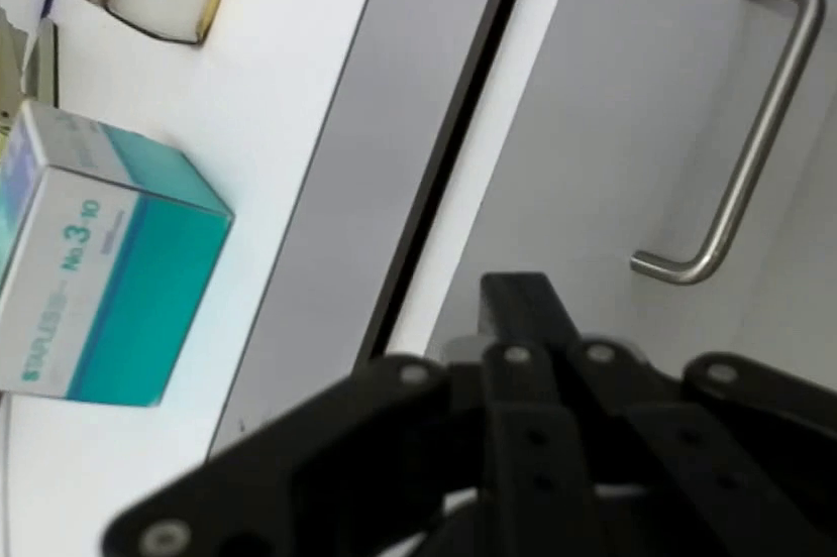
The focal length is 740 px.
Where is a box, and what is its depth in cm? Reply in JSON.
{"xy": [105, 219], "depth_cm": 22.1}
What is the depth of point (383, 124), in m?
0.222
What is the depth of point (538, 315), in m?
0.144
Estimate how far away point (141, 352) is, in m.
0.242
